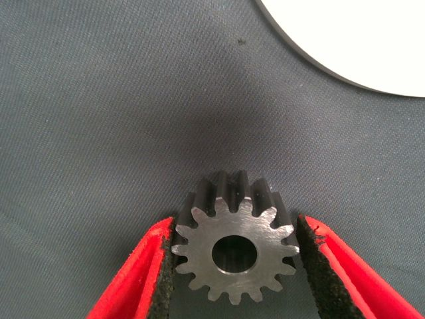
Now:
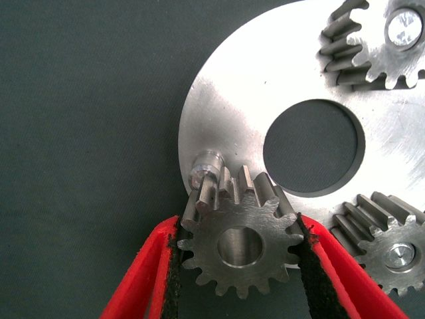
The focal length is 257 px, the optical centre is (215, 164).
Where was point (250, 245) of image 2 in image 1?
on the gripper
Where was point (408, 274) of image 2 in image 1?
out of view
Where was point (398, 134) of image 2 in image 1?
out of view
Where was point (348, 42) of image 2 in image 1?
out of view
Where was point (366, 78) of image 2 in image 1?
out of view
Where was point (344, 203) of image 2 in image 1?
out of view
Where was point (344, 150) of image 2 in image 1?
out of view
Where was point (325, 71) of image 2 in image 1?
out of view
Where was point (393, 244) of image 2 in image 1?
out of view
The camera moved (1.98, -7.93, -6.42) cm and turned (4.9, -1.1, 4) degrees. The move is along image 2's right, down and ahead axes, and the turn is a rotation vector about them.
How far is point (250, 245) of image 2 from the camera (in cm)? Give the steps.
Match in image 1: it moves with the camera, so can't triangulate
Estimated depth ≈ 8.7 cm
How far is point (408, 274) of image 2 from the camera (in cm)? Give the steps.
Match in image 1: out of view, so can't triangulate
Estimated depth ≈ 11.3 cm
